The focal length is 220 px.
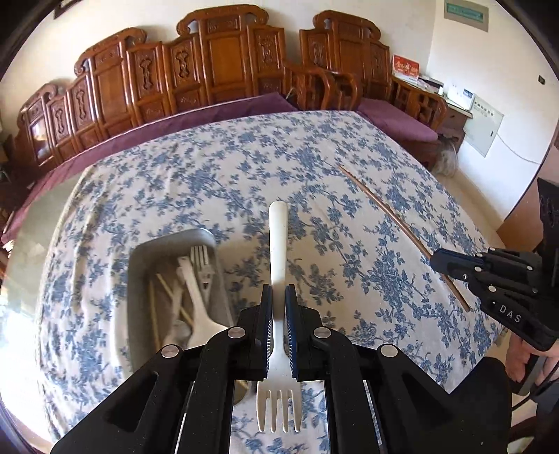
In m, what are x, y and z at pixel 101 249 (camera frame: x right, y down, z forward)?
(-0.330, 0.022, 0.297)

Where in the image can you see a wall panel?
(484, 126)

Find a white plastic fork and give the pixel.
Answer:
(278, 241)

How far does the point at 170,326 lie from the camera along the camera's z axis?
0.230 m

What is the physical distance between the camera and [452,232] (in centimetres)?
33.1

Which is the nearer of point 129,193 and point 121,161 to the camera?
point 129,193

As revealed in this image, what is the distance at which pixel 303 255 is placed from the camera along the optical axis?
0.986ft

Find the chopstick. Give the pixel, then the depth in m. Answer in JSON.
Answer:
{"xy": [384, 210], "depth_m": 0.357}

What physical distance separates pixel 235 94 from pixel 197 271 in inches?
45.86

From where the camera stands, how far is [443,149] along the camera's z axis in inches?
47.64

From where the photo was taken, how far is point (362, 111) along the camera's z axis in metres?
0.901

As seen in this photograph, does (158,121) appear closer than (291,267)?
No

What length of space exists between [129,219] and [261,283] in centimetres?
28.5

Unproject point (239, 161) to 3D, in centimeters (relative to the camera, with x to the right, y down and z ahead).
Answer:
(-8.5, -16.6, 44.1)

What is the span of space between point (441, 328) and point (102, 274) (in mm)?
538

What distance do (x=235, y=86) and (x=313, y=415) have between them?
137.4 centimetres

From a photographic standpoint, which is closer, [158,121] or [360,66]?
[158,121]

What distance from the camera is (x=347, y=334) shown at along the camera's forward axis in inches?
9.15

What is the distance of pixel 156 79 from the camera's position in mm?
815

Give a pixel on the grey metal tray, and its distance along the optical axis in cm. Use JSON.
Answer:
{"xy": [140, 255], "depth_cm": 24.4}

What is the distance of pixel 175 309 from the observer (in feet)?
0.774
